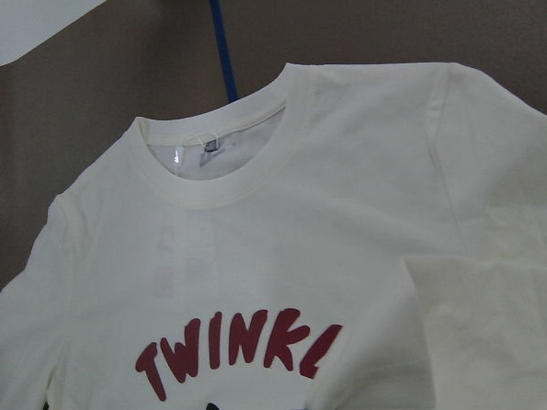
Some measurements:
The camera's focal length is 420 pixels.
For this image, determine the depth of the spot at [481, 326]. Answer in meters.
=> Approx. 0.26 m.
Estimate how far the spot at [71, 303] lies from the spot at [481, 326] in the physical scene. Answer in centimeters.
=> Approx. 38 cm.
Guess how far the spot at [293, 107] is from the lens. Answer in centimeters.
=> Approx. 36 cm.
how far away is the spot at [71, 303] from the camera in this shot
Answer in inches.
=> Approx. 17 in.
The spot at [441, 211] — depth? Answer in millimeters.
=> Approx. 291 mm.
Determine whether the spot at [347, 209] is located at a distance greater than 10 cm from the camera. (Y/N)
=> Y.
